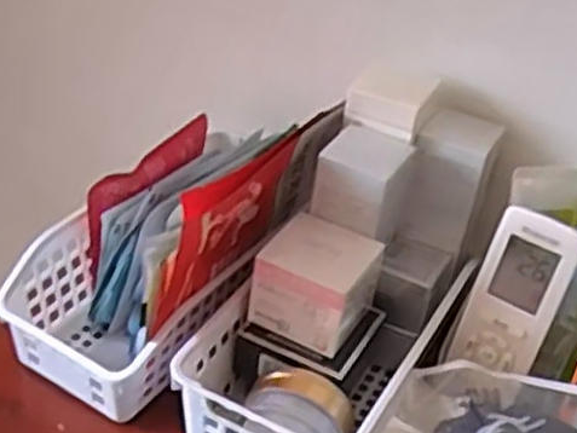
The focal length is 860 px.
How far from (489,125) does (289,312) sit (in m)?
0.185

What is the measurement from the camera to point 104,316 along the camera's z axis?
61.0 centimetres

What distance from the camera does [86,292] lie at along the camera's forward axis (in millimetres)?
639

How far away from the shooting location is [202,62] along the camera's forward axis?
4.065ft

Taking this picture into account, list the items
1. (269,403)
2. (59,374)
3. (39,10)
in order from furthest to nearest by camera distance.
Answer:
1. (39,10)
2. (59,374)
3. (269,403)

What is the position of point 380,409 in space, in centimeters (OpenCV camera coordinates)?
(5.3, 11.2, 49.5)

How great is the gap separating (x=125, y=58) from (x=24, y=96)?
0.494 feet

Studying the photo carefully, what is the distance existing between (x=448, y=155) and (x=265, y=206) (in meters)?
0.125

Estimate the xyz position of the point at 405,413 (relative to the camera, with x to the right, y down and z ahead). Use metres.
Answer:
(0.073, 0.122, 0.533)

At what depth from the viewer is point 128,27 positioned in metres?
1.225

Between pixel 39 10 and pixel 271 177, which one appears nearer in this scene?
pixel 271 177

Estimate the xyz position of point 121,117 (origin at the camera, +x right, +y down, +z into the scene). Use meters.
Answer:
(-0.243, -0.143, 1.264)

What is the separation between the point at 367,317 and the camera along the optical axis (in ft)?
1.883

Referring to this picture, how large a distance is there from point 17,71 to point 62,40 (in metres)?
0.075

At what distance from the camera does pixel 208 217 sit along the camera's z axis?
491 mm

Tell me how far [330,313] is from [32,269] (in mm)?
210

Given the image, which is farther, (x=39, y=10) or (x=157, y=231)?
(x=39, y=10)

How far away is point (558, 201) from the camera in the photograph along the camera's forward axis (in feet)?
1.894

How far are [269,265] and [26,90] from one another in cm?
77.2

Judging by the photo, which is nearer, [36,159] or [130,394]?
[130,394]

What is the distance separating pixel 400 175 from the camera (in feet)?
1.839

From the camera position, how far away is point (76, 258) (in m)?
0.624

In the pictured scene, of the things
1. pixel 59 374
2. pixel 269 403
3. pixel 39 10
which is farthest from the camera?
pixel 39 10
